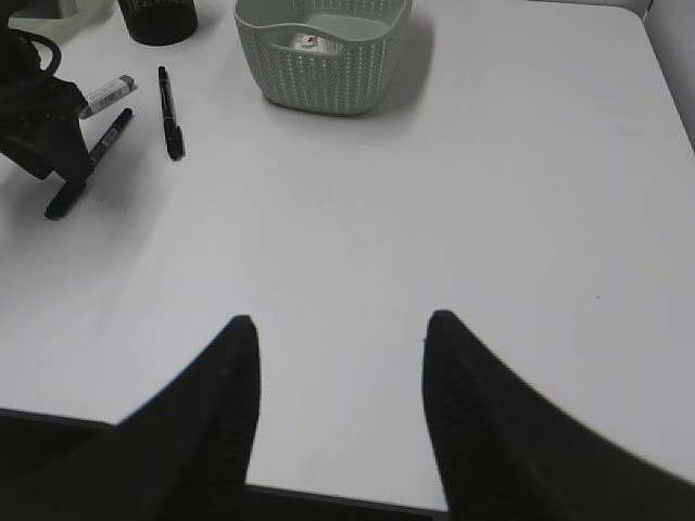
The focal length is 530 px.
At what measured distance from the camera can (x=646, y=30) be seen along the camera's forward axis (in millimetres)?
636

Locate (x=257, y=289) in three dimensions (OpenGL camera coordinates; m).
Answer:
(-0.068, -0.036, -0.392)

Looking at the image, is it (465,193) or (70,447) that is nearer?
(70,447)

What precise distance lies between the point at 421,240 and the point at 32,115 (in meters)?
0.29

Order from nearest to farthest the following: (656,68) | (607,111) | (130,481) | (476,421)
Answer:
1. (130,481)
2. (476,421)
3. (607,111)
4. (656,68)

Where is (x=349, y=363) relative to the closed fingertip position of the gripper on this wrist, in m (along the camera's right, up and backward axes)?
(0.001, -0.057, -0.235)

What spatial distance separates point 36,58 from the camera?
14.19 inches

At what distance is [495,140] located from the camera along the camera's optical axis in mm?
493

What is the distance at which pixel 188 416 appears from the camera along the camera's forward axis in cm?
7.8

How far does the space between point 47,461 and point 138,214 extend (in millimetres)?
193

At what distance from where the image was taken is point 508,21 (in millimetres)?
618

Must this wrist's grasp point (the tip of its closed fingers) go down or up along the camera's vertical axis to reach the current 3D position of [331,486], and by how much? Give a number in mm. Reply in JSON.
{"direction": "down", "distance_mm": 117}

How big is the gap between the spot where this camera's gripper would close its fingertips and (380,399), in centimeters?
23.4

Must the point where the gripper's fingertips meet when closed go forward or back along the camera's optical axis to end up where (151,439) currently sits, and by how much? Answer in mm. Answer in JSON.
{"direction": "back", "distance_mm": 49}

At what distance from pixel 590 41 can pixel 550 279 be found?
1.107 feet

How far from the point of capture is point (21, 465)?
0.33 m

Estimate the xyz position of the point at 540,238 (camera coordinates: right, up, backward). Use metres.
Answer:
(0.150, 0.002, -0.421)

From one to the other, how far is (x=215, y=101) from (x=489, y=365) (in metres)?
0.49

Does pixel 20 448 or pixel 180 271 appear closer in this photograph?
pixel 20 448

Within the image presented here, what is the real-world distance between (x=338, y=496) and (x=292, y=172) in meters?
0.27

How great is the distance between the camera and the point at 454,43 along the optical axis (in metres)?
0.59

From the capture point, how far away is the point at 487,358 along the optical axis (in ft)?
0.32

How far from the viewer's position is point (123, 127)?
19.77 inches

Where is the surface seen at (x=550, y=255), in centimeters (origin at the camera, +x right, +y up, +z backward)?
(15.4, -1.2, -41.1)

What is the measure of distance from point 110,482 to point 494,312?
34.5cm

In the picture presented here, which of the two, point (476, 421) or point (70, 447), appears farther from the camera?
point (70, 447)

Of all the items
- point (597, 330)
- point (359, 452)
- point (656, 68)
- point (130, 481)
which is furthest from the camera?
point (656, 68)
